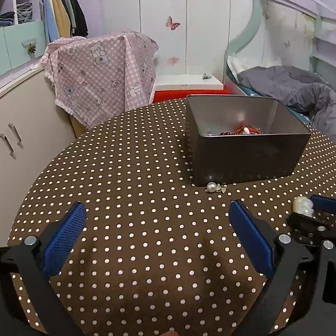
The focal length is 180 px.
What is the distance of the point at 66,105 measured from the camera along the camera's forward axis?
34.06 inches

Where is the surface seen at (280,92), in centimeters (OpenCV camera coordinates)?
(77.5, -48.7, 96.5)

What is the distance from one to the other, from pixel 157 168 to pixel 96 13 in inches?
60.65

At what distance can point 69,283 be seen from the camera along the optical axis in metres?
0.115

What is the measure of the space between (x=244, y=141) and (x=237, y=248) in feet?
0.322

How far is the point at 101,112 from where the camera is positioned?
0.924 m

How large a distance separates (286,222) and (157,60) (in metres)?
1.602

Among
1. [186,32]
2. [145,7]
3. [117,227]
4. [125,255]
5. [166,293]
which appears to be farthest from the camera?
[186,32]

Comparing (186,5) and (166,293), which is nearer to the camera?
(166,293)

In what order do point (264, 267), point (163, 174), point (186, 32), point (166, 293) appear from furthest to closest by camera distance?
point (186, 32), point (163, 174), point (166, 293), point (264, 267)

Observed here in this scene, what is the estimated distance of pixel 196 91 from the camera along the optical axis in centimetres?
131.4

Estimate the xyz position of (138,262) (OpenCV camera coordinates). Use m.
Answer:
(-0.024, 0.081, 0.137)

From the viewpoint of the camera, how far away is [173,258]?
0.141 m

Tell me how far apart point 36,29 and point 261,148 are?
1185 millimetres

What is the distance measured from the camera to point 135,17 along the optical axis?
1087 millimetres

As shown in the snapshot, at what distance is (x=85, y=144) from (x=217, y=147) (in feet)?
0.651

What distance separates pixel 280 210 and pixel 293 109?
1.123 meters

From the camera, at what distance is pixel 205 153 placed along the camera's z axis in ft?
0.540

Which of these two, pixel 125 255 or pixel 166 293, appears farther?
pixel 125 255

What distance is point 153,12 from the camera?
3.511 feet

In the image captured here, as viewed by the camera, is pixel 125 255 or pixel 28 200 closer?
pixel 125 255

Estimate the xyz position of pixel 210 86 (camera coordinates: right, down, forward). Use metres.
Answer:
(0.344, -0.637, 1.300)

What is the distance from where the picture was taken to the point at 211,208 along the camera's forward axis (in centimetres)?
17.7
